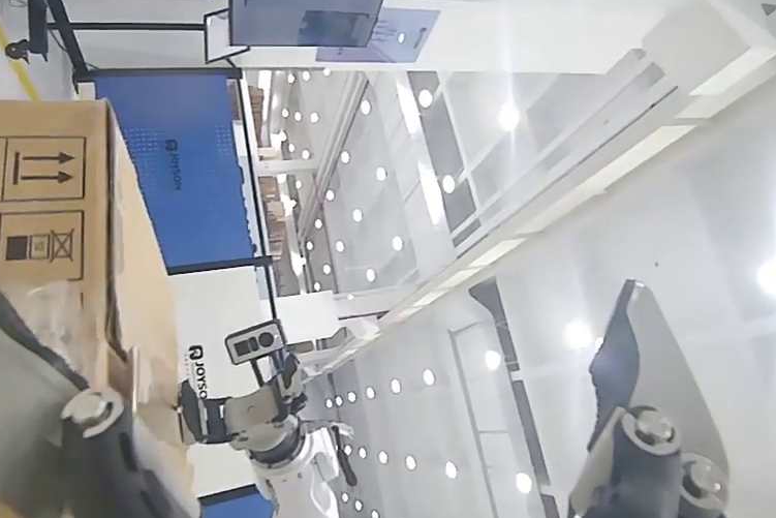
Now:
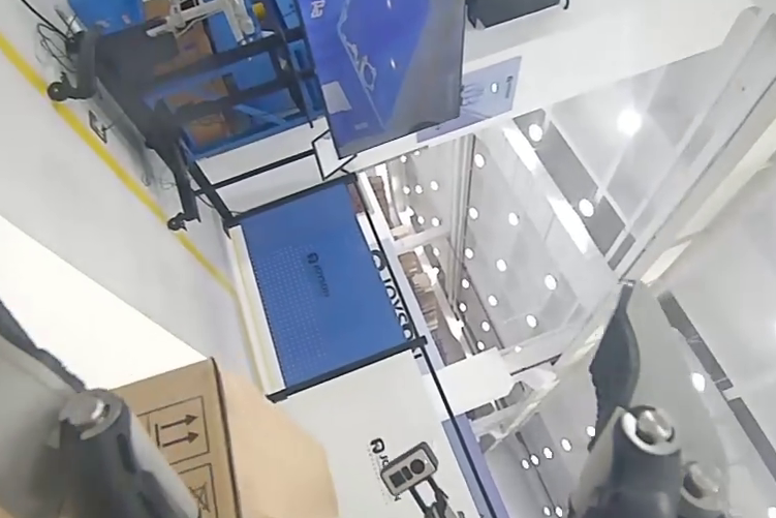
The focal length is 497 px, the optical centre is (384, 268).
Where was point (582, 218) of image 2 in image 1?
[442, 192]
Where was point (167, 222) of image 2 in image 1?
[6, 47]
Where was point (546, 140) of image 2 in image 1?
[432, 108]
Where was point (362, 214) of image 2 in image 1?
[237, 119]
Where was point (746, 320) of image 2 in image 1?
[547, 316]
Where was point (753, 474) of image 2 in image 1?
[514, 443]
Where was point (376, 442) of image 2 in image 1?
[195, 348]
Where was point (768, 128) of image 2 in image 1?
[615, 161]
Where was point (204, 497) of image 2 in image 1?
[67, 244]
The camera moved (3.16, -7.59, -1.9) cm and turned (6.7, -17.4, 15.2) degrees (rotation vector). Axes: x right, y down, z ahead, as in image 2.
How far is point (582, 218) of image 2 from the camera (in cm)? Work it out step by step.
Match in image 1: (442, 192)
Lens distortion: small
Without the rotation = (442, 192) rotated by (-6.7, 17.4, -15.2) degrees = (586, 212)
Parallax in y = 212 - 218 = -6 px, too small to triangulate
Depth ~ 586.1 cm
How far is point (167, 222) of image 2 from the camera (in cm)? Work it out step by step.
Match in image 1: (6, 47)
Lens distortion: too large to triangulate
Depth ~ 272.7 cm
